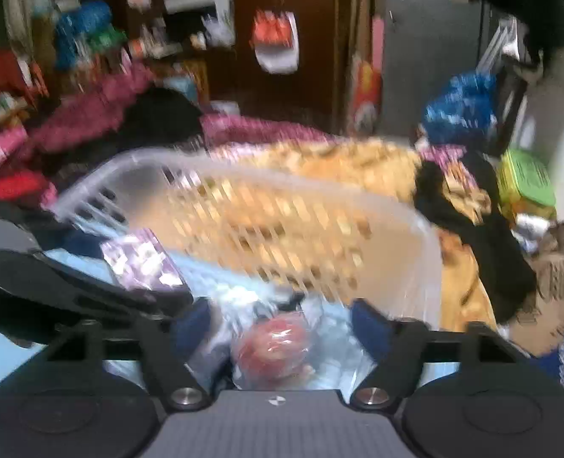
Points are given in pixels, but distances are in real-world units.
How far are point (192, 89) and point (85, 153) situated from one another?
4.944ft

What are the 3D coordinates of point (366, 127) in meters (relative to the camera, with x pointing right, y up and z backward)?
(0.659, 0.796, -2.342)

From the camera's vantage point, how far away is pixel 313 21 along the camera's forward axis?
6.088 ft

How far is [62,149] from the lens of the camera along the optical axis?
0.97m

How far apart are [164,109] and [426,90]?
1.92 metres

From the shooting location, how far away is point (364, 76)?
6.925ft

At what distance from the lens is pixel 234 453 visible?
4.4cm

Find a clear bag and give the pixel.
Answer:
(275, 348)

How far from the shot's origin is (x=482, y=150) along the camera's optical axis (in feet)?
3.77

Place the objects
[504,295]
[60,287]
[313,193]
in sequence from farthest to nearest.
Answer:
[504,295] > [313,193] > [60,287]

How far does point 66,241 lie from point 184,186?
128 millimetres

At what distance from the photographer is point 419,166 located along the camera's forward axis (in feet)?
3.20

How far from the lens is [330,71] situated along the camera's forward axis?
2044 mm

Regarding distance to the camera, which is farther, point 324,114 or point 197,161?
point 324,114

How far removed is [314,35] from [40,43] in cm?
284.7

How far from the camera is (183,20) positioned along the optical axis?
232.9 cm

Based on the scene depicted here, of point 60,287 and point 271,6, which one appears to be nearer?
point 60,287

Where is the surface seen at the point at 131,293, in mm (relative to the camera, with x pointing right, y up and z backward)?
(-78, -33, -149)
